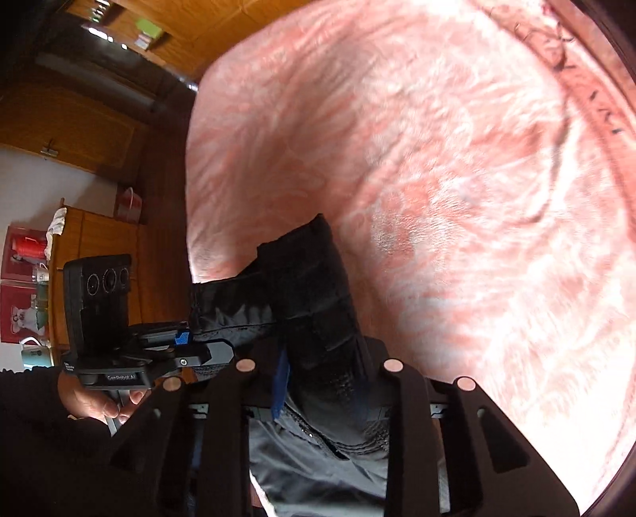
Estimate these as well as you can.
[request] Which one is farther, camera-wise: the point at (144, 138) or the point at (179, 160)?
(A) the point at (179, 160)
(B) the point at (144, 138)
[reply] (B) the point at (144, 138)
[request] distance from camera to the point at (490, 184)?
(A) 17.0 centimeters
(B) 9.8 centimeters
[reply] (A) 17.0 centimeters
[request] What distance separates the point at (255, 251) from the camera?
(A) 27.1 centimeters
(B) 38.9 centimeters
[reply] (A) 27.1 centimeters
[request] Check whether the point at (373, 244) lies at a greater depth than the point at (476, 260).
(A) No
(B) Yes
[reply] (B) Yes
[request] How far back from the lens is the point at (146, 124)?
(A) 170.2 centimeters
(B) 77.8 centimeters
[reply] (A) 170.2 centimeters
